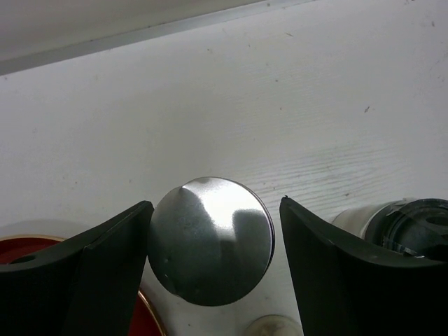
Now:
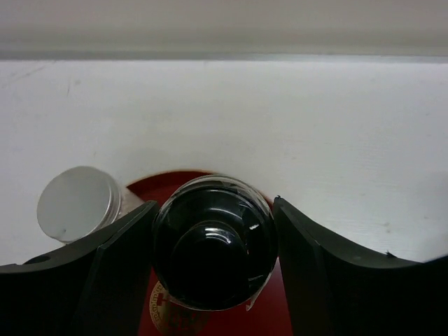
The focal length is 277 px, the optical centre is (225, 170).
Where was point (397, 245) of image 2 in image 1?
hidden
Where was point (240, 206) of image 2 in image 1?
moved
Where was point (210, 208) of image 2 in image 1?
moved
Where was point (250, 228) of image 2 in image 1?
moved
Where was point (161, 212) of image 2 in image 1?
on the gripper
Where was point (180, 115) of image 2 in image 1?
out of view
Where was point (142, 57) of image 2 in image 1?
out of view
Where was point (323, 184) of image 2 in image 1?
hidden
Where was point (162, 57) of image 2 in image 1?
out of view
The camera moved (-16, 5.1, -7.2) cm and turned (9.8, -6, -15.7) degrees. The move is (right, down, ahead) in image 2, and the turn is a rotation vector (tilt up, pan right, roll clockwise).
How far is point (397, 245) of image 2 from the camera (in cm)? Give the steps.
Same point in image 1: hidden, so can't triangulate
Depth ≈ 30.9 cm
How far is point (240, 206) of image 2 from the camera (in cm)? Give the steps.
Same point in image 1: it moved, so can't triangulate
Depth ≈ 12.0 cm
